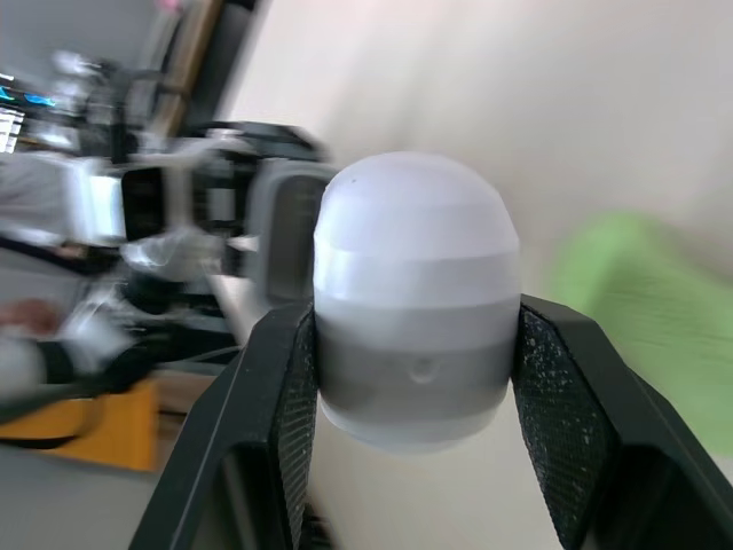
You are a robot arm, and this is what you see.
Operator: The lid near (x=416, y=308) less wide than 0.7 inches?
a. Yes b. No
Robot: b
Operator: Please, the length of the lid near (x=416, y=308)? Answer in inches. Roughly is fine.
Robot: 2 inches
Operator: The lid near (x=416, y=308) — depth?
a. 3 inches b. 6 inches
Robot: a
